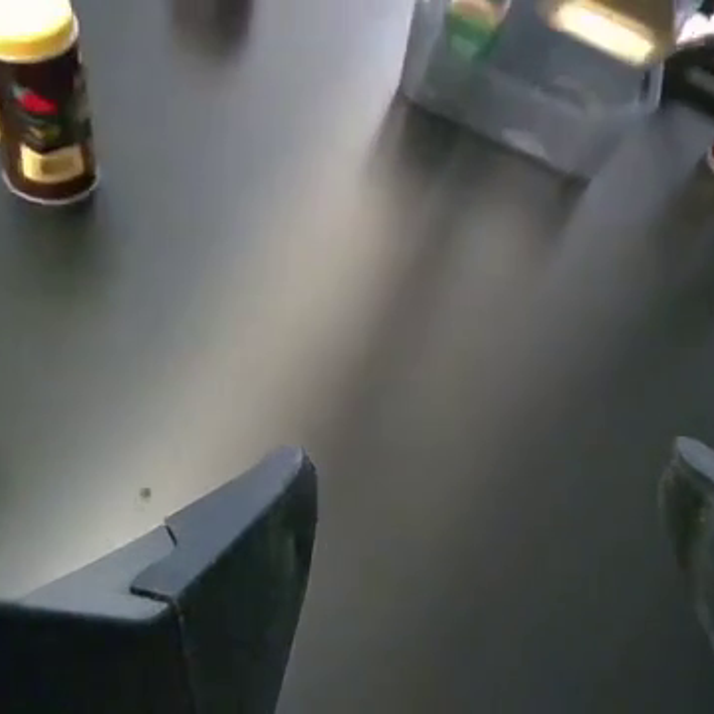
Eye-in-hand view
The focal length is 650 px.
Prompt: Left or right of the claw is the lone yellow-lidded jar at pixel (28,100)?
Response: It's left for the lone yellow-lidded jar at pixel (28,100).

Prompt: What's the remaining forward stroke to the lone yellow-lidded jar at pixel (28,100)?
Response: Close to 260mm.

